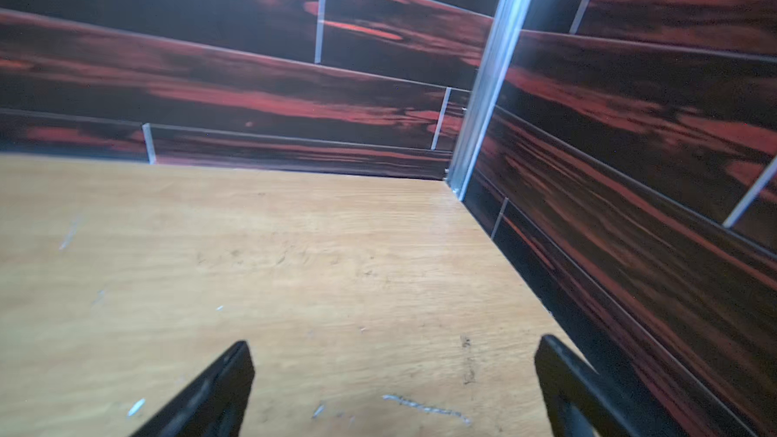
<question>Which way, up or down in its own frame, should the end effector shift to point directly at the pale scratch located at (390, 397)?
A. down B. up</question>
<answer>A</answer>
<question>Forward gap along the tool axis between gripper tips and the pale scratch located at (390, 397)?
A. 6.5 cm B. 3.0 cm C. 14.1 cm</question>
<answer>A</answer>
